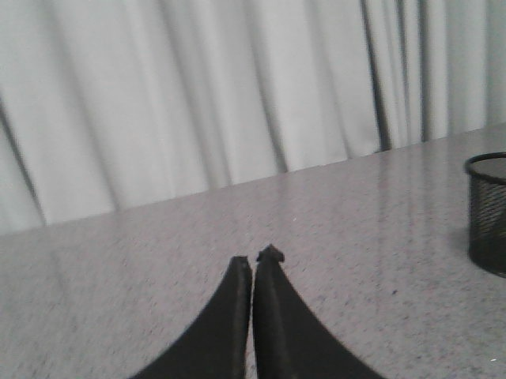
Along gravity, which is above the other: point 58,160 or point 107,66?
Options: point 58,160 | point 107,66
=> point 107,66
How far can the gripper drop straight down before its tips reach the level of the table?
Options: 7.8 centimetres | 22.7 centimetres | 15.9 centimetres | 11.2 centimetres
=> 15.9 centimetres
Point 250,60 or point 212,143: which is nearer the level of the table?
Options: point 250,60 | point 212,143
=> point 212,143
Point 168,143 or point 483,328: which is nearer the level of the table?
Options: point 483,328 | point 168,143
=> point 483,328
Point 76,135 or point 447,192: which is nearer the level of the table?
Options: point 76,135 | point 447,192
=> point 447,192
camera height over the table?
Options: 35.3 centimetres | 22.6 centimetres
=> 22.6 centimetres
